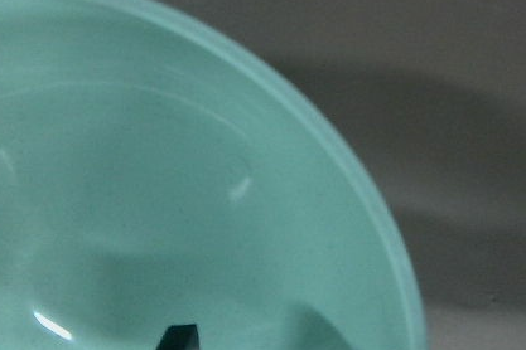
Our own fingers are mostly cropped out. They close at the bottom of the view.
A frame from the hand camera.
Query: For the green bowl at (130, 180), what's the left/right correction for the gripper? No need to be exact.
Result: Left by 7 centimetres.
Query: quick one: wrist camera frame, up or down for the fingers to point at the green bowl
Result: Up.
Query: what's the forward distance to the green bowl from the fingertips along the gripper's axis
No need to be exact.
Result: 1 centimetre.
